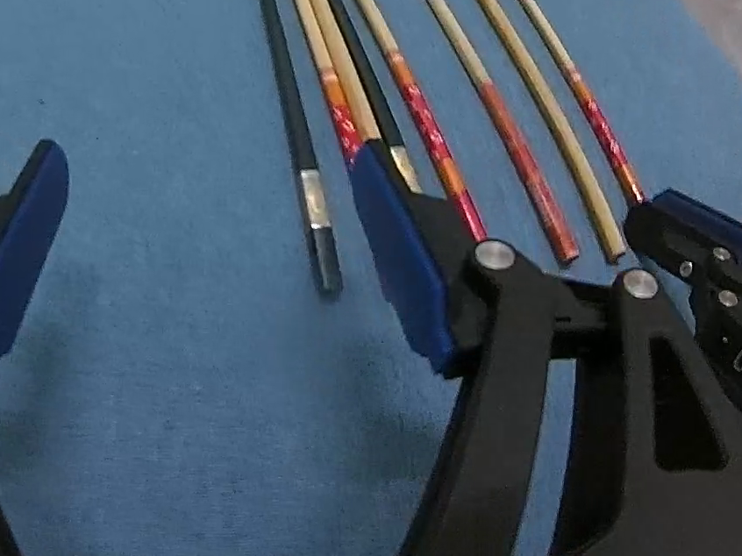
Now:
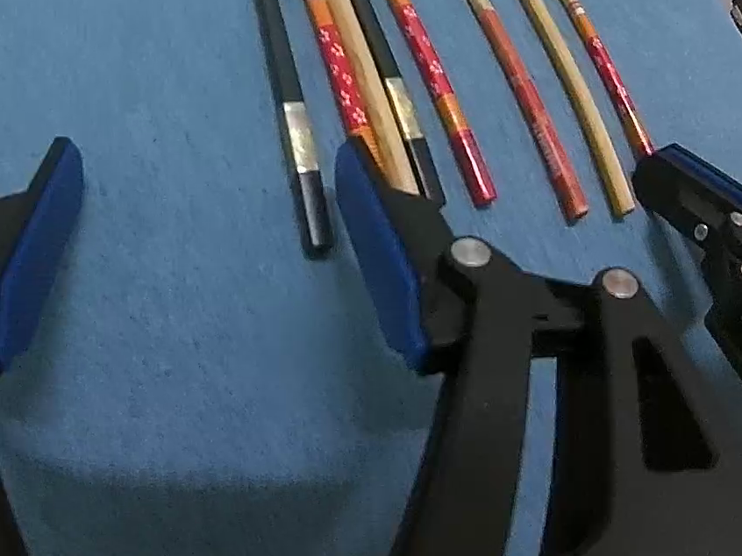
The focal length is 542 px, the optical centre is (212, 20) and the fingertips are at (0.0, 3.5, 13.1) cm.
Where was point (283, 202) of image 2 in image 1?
[300, 254]
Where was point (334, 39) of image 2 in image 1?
[346, 115]
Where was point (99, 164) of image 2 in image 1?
[140, 218]
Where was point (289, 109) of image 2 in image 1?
[306, 176]
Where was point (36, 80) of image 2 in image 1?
[79, 143]
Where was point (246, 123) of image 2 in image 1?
[269, 188]
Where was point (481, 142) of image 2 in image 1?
[477, 199]
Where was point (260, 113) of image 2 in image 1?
[280, 180]
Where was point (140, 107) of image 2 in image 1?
[175, 173]
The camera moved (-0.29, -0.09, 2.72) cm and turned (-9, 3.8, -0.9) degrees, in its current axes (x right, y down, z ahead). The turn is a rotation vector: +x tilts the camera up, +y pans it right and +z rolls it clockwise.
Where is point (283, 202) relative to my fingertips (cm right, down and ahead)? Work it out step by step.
In image 1: (300, 254)
Lens distortion: too large to triangulate
Estimated depth ≈ 12.8 cm
Right of the camera ≈ 1.8 cm
Down from the camera ≈ 4.5 cm
From the fingertips = (right, down, depth) − fingertips = (1.8, 4.5, 12.8) − (0.0, 3.5, 13.1) = (1.8, 1.0, -0.3) cm
Would closing now pinch that exact spot? yes
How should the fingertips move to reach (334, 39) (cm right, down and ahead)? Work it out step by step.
In image 1: (346, 115)
Lens distortion: too large to triangulate
Estimated depth ≈ 15.6 cm
Right of the camera = (x − centre x) × depth ÷ focal length = (334 − 212) × 15.6 ÷ 542 = 3.5 cm
Down from the camera = (y − centre y) × depth ÷ focal length = (39 − 20) × 15.6 ÷ 542 = 0.5 cm
From the fingertips = (right, down, depth) − fingertips = (3.5, 0.5, 15.6) − (0.0, 3.5, 13.1) = (3.5, -3.0, 2.5) cm
Would closing now pinch that exact spot? no
